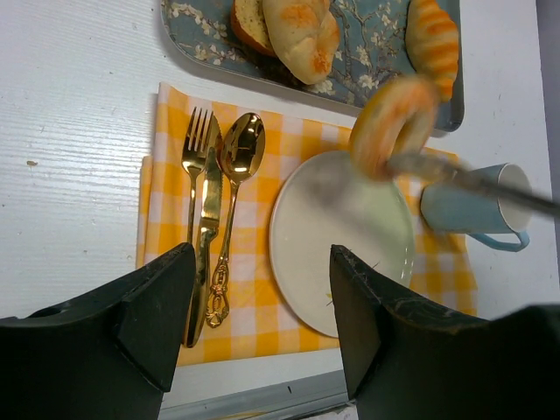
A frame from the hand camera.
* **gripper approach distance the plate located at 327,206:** 17 centimetres
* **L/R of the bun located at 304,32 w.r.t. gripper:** right
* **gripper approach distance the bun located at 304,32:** 25 centimetres
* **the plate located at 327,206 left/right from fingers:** right by 7 centimetres
